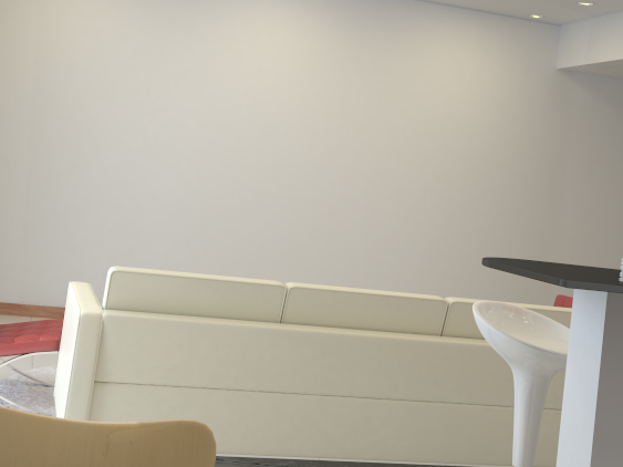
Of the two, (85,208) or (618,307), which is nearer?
(618,307)

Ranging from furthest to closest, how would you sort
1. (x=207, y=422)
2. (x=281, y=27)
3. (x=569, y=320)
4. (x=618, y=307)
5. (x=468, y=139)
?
(x=468, y=139) → (x=281, y=27) → (x=569, y=320) → (x=207, y=422) → (x=618, y=307)

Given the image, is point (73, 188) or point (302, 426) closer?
point (302, 426)

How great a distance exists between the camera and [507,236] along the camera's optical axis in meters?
9.40

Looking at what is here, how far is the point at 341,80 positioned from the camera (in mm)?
8817

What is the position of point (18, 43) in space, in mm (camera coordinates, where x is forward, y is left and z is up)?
(8007, 2437, 1569)

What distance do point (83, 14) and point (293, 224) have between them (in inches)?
102

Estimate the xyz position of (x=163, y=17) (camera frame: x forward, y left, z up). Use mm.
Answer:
(8315, 1284, 1863)

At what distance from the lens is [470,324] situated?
4.70 meters

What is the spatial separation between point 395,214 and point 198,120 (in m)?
2.02

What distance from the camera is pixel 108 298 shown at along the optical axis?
4.22 m

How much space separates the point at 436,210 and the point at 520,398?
563 cm

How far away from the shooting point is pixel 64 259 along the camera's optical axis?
8.28 metres

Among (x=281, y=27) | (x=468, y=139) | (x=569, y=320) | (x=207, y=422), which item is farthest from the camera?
(x=468, y=139)

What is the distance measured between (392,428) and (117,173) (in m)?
4.44

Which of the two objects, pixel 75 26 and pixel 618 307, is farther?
pixel 75 26

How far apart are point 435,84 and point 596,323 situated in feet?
20.2

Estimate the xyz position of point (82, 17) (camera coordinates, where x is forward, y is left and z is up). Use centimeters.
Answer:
(813, 194, 182)

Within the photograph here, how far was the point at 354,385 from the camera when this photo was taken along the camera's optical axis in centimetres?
453

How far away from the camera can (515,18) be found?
364 inches

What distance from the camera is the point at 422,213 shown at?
914cm

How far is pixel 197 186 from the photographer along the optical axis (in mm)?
8535

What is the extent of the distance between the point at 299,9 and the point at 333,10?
1.07 ft
